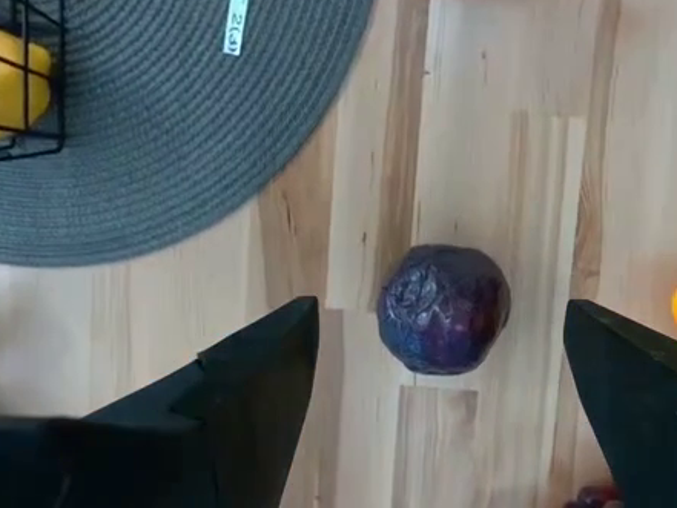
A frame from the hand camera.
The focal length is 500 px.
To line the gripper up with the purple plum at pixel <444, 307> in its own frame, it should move 0.6 centimetres to the right and 4.9 centimetres down.
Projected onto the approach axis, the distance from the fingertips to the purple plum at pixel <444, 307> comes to 9.8 centimetres.
